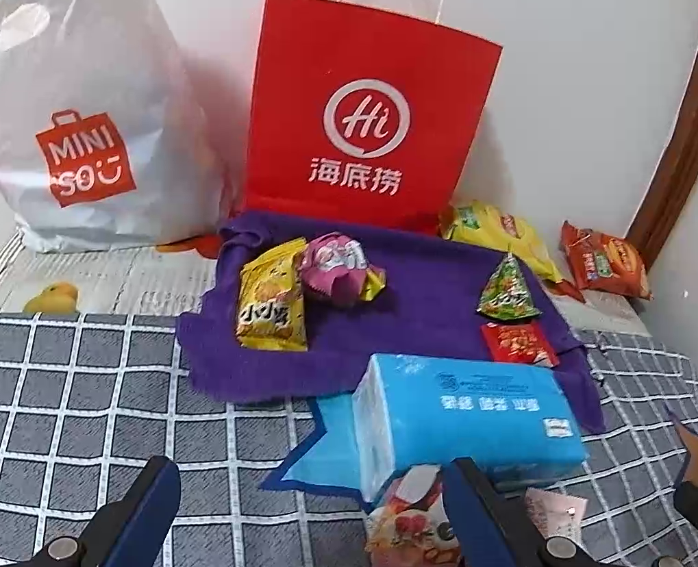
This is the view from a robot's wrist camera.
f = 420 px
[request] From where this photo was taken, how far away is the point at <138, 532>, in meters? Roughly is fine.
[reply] I'd say 0.07 m.
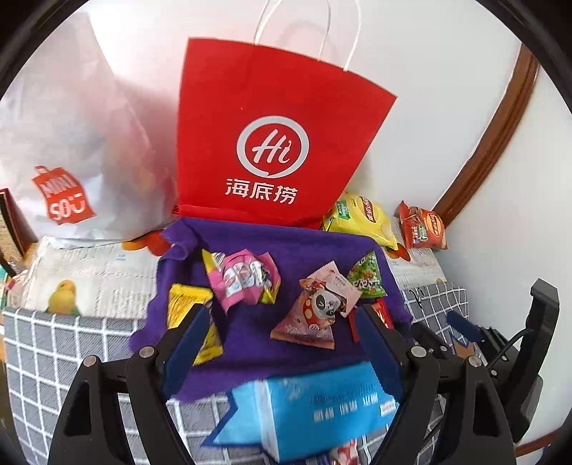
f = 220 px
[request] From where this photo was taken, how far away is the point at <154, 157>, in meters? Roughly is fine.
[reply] I'd say 0.25 m.
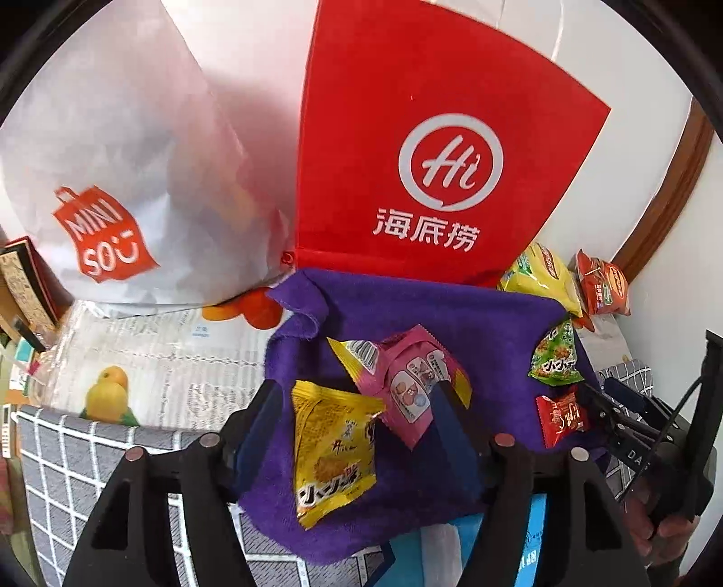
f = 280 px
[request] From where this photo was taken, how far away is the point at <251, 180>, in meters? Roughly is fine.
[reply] I'd say 0.20 m.
